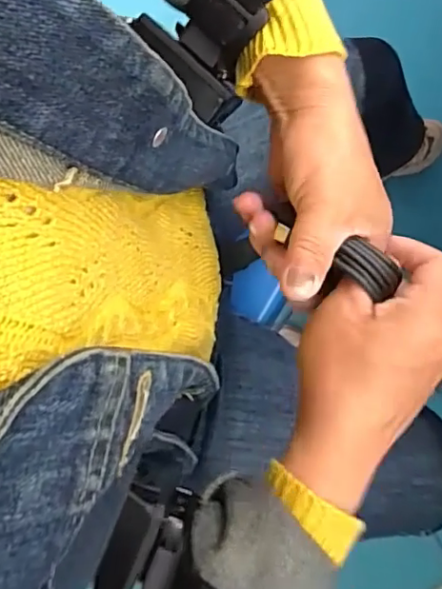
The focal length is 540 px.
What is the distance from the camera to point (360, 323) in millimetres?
249

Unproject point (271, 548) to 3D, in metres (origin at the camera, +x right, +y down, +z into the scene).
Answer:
(0.023, 0.095, 0.248)

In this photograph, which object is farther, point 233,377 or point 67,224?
point 233,377

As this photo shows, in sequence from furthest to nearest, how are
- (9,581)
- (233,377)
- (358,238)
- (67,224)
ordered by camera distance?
1. (233,377)
2. (358,238)
3. (67,224)
4. (9,581)

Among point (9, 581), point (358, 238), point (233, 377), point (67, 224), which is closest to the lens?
point (9, 581)

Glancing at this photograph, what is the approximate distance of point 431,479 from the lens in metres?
0.524

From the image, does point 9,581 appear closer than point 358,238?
Yes

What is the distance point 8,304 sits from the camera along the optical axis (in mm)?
169

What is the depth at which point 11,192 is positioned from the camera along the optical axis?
160 mm

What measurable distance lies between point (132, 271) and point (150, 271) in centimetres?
1.9

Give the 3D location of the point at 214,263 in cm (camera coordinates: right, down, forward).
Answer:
(-0.2, -2.3, 32.7)

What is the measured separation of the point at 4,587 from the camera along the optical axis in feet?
0.530

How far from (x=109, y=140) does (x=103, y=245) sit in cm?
5.9

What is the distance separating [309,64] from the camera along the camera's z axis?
0.242m

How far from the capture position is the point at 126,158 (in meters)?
0.169

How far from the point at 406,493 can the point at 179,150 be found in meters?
0.411

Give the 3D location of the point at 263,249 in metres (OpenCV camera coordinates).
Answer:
(0.023, -0.027, 0.286)

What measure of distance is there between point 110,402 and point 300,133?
0.477 ft

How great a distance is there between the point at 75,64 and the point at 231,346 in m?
0.351

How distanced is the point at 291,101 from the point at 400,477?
1.235ft

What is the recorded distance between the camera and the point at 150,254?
26.0 cm

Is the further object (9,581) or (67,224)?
(67,224)

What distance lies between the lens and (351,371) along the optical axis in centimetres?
24.8
